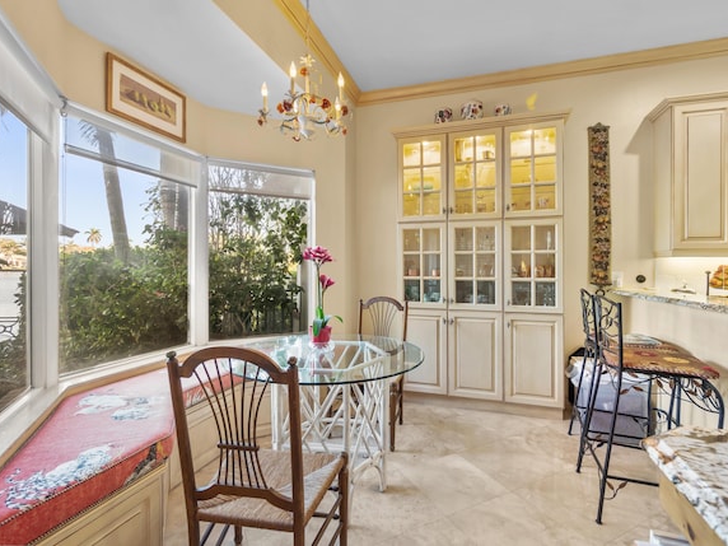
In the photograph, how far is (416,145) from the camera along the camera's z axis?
3.53m

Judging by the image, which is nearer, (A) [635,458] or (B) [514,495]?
(B) [514,495]

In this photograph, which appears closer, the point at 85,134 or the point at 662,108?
the point at 85,134

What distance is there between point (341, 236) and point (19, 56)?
7.68ft

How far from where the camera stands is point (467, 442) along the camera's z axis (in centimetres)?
274

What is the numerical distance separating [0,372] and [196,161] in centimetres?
185

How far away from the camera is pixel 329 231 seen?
133 inches

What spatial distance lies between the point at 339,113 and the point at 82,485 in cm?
182

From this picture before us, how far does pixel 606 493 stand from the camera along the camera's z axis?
2110mm

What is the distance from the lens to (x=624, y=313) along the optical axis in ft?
10.4

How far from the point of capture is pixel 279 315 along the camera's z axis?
332cm

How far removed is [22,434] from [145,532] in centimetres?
62

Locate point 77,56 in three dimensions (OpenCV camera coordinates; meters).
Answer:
(-1.55, -1.17, 2.04)

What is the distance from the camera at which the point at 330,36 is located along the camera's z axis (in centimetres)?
288

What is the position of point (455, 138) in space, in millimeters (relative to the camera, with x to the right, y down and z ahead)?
(814, -1207, 3377)

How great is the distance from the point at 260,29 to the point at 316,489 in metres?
2.47

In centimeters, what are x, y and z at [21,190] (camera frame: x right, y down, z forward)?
(-162, -39, 178)

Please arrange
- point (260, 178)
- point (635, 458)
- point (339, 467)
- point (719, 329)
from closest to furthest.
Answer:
1. point (339, 467)
2. point (719, 329)
3. point (635, 458)
4. point (260, 178)

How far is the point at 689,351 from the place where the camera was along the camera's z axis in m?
2.32

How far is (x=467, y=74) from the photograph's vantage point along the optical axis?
3.42m

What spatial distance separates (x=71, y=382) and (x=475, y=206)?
3105 mm

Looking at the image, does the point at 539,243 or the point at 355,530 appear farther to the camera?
the point at 539,243

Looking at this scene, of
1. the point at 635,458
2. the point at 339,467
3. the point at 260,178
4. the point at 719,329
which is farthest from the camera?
the point at 260,178
